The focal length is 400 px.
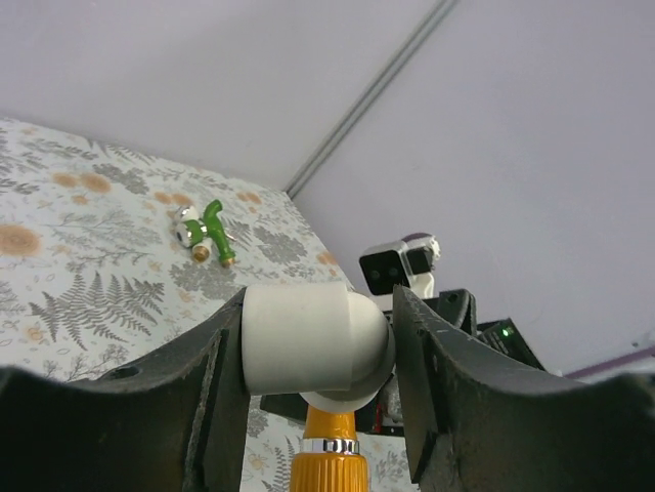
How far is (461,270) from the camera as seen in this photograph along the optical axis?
84.0cm

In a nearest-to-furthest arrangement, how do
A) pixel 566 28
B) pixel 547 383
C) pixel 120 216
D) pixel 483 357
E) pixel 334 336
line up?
pixel 547 383, pixel 483 357, pixel 334 336, pixel 120 216, pixel 566 28

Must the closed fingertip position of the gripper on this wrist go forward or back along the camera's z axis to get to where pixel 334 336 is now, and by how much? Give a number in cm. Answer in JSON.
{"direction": "back", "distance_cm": 3.4}

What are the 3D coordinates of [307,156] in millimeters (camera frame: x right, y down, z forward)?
(-66, -229, 1016)

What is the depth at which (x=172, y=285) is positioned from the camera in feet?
1.751

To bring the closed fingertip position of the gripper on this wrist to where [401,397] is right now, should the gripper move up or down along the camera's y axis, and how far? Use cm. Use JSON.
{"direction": "down", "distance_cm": 3.1}

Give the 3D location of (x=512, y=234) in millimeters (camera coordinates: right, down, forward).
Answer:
(353, -26, 790)

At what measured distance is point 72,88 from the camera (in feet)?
1.893

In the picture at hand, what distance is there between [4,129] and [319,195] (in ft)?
2.141

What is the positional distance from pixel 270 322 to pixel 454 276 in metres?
0.781

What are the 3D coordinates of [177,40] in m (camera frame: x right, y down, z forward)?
(-0.241, -0.318, 0.613)

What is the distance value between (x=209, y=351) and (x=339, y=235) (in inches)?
36.12

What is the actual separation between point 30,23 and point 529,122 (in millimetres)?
814

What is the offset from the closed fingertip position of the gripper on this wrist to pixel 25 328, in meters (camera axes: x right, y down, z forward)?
(-0.284, 0.056, 0.219)

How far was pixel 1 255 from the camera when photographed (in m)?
0.402

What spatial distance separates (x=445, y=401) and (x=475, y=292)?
31.03 inches

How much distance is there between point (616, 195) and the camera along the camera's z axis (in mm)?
700

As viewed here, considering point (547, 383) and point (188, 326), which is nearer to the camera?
point (547, 383)

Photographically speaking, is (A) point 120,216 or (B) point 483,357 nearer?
(B) point 483,357

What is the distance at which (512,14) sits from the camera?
0.805 m

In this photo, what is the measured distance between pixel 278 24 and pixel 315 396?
71.8cm

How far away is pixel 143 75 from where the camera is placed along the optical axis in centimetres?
62.3

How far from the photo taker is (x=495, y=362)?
0.081 meters

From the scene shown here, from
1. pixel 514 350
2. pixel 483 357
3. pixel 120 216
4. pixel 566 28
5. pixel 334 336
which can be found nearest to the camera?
pixel 483 357

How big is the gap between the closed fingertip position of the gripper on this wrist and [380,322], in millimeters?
29

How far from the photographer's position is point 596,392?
0.136 feet

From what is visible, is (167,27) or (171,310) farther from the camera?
(167,27)
